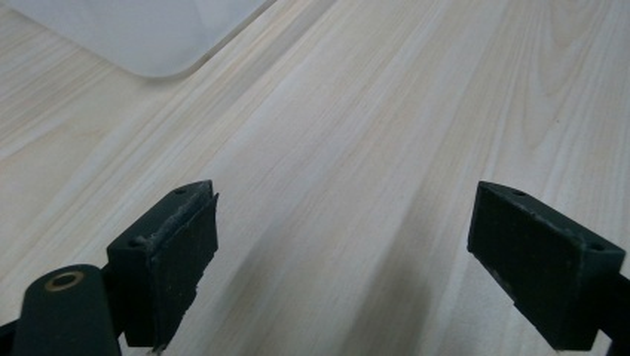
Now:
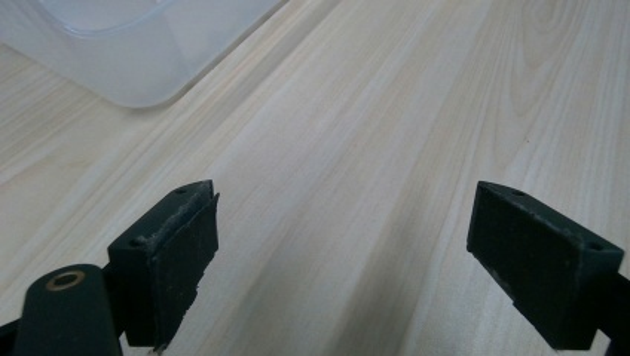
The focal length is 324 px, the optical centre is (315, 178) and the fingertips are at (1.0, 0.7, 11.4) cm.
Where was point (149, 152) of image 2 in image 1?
[166, 122]
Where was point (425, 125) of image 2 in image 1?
[452, 102]
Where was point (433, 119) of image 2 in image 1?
[460, 96]
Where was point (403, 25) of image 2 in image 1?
[427, 1]
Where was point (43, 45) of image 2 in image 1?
[57, 7]
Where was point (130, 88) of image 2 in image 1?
[148, 54]
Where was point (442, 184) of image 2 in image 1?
[470, 163]
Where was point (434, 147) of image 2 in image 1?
[461, 124]
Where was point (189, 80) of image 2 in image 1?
[208, 50]
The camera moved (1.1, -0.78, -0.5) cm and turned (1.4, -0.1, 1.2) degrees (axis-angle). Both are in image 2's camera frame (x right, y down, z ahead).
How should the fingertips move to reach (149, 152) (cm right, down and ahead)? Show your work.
Match in image 1: (166, 122)
Lens distortion: small
Without the rotation = (166, 122) rotated by (-1.4, 0.1, -1.2) degrees = (166, 133)
Disparity in y = 133 - 152 = -19 px
Pixels from centre = 133 - 178 = -45 px
Depth = (focal length * move down - pixels from centre * move ahead) / disparity = (324 * (-0.78) - (-45) * (-0.5)) / (-19) = (-252.72 - 22.5) / (-19) = -275.22 / (-19) = 14.5 cm
Right of the camera = (x - centre x) * depth / focal length = (149 - 315) * 14.5 / 324 = -7.4 cm
Down from the camera = (y - centre y) * depth / focal length = (152 - 178) * 14.5 / 324 = -1.2 cm
From the fingertips = (right, down, depth) - fingertips = (-7.4, -1.2, 14.5) - (1.0, 0.7, 11.4) = (-8.4, -1.9, 3.1) cm
Would the fingertips close on that exact spot? no
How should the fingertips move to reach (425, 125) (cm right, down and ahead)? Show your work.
Match in image 1: (452, 102)
Lens distortion: small
Without the rotation = (452, 102) rotated by (-1.4, 0.1, -1.2) degrees = (450, 107)
Disparity in x = 450 - 425 = 25 px
Pixels from centre = 450 - 315 = 135 px
Depth = (focal length * move right - pixels from centre * move ahead) / disparity = (324 * 1.1 - 135 * (-0.5)) / 25 = (356.4 - (-67.5)) / 25 = 423.9 / 25 = 17.0 cm
Right of the camera = (x - centre x) * depth / focal length = (425 - 315) * 17.0 / 324 = 5.8 cm
Down from the camera = (y - centre y) * depth / focal length = (125 - 178) * 17.0 / 324 = -2.8 cm
From the fingertips = (right, down, depth) - fingertips = (5.8, -2.8, 17.0) - (1.0, 0.7, 11.4) = (4.8, -3.5, 5.6) cm
Would the fingertips close on that exact spot? no
